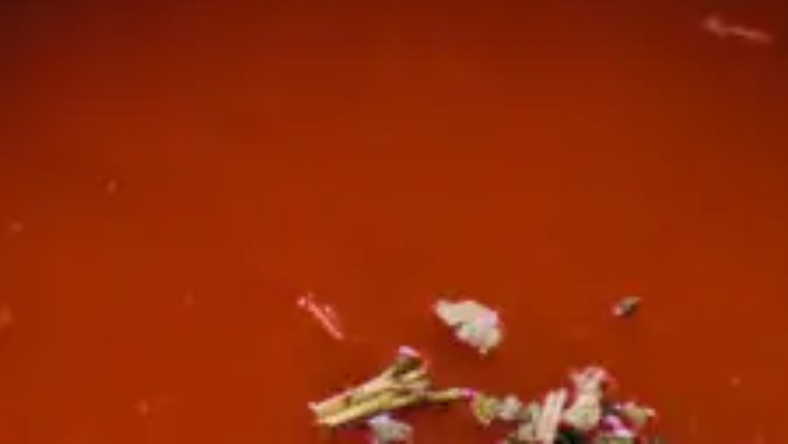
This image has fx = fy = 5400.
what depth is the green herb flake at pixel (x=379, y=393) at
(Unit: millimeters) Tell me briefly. 507 mm from the camera.
